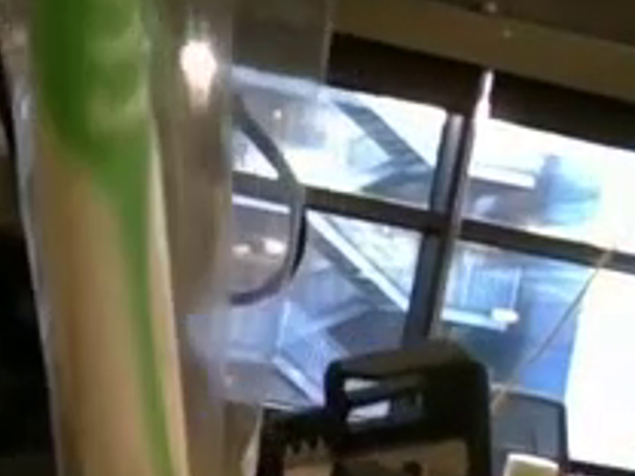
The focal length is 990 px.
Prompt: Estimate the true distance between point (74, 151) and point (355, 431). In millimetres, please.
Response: About 154 millimetres

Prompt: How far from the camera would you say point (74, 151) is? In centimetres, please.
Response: About 11 centimetres

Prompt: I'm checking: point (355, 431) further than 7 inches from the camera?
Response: Yes

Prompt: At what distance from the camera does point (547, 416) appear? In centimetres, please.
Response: About 361 centimetres

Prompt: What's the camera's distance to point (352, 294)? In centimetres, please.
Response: About 375 centimetres

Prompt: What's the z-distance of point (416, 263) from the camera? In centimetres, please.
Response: About 380 centimetres

